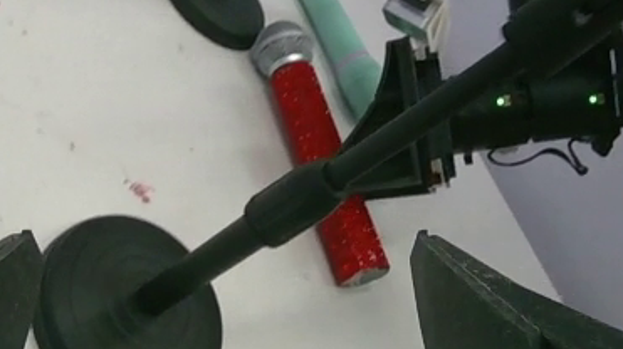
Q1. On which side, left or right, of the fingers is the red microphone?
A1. right

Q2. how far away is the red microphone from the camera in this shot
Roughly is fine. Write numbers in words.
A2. forty-seven centimetres

